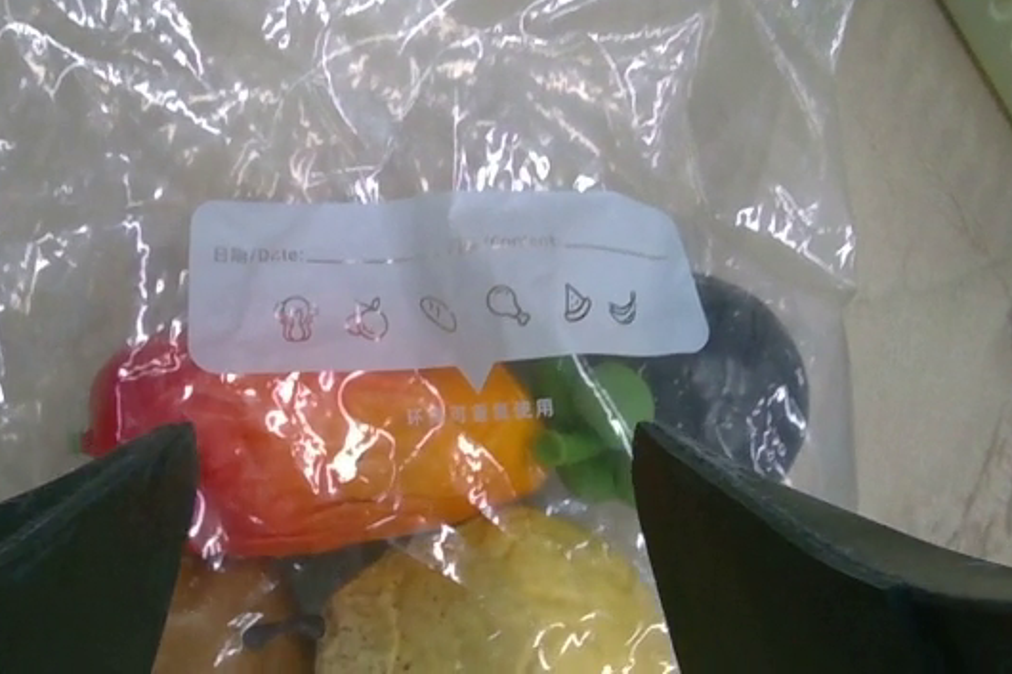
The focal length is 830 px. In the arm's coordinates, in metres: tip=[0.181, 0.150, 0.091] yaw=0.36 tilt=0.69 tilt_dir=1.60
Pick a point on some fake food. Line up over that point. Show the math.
Fake food: pixel (337, 459)
Where the gripper would land: (369, 378)
Offset right in the image ≈ -0.008 m
Offset up in the image ≈ -0.015 m
Image right, in the arm's axes = (cos(yaw), sin(yaw)) = (cos(0.36), sin(0.36)) = (0.936, 0.352)
Image up, in the arm's axes = (-sin(yaw), cos(yaw)) = (-0.352, 0.936)
Move = offset right * image right + offset up * image up = -0.008 * (0.936, 0.352) + (-0.015) * (-0.352, 0.936) = (-0.002, -0.017) m
Target = tip + move = (0.181, 0.150) + (-0.002, -0.017) = (0.179, 0.133) m
Distance to move = sqrt((-0.002)^2 + (-0.017)^2) = 0.017 m
Lined up already (within 0.02 m)? 0.017 < 0.02, so yes
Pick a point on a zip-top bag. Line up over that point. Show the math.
Zip-top bag: pixel (363, 63)
Where the gripper would land: (369, 378)
Offset right in the image ≈ 0.011 m
Offset up in the image ≈ 0.074 m
Image right, in the arm's axes = (cos(yaw), sin(yaw)) = (cos(0.36), sin(0.36)) = (0.936, 0.352)
Image up, in the arm's axes = (-sin(yaw), cos(yaw)) = (-0.352, 0.936)
Move = offset right * image right + offset up * image up = 0.011 * (0.936, 0.352) + 0.074 * (-0.352, 0.936) = (-0.016, 0.073) m
Target = tip + move = (0.181, 0.150) + (-0.016, 0.073) = (0.165, 0.223) m
Distance to move = sqrt((-0.016)^2 + 0.073^2) = 0.075 m
Lined up already (within 0.02 m)? 0.075 >= 0.02, so no
